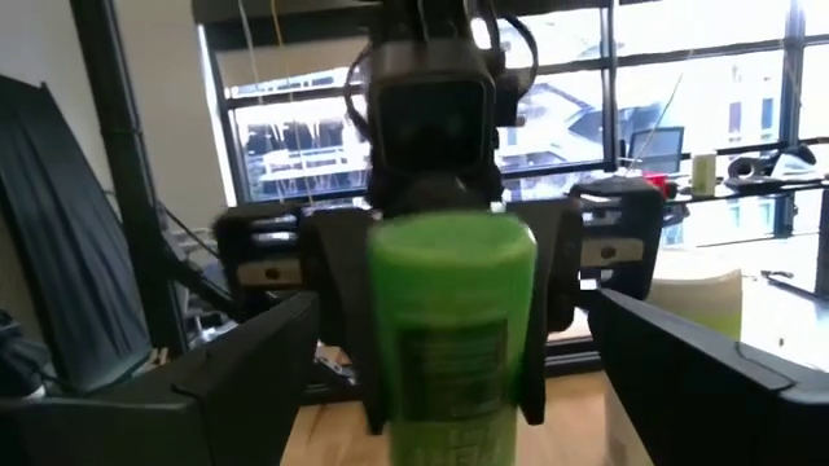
If the end effector should aim straight at the green bottle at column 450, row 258, what in-plane move is needed? Tell me briefly.
Adjust 0.5cm to the left and 2.0cm up.
What's the depth to the green bottle? Tell me briefly.
Roughly 8.7cm.
